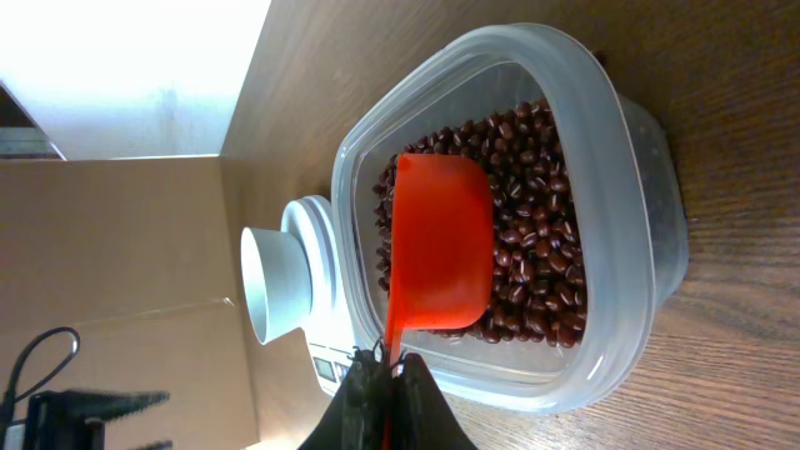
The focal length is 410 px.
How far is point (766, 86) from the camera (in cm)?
12.0
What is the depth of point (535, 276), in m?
0.150
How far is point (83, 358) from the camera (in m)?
0.967
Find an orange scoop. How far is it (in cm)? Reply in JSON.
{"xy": [443, 195], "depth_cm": 12.8}
